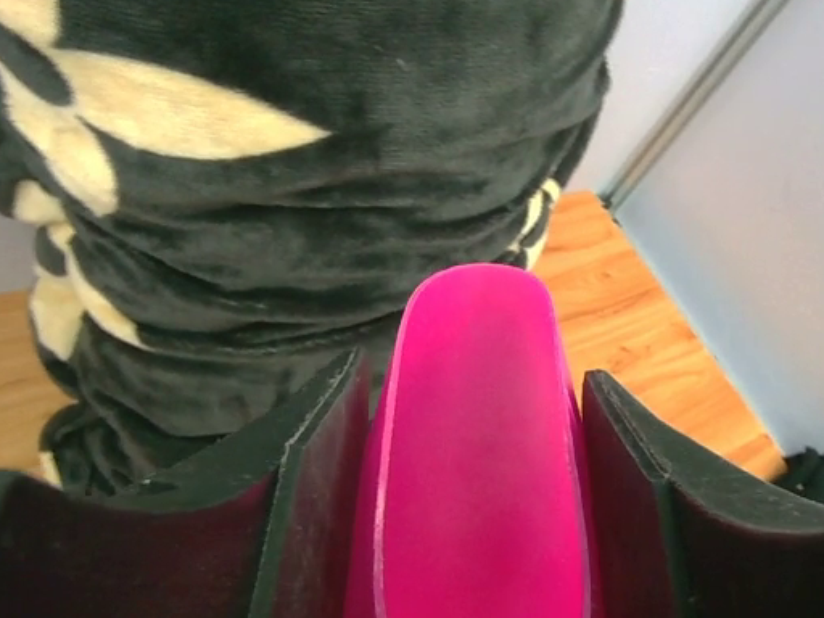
**To grab the black cloth at (255, 118), do I steer left or right? Return JSON.**
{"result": "left"}

**Given the gripper's current pointing direction, how far ahead of the fingertips is the black cloth at (255, 118) (inches)? A rough figure will do. Return JSON.**
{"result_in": 4}

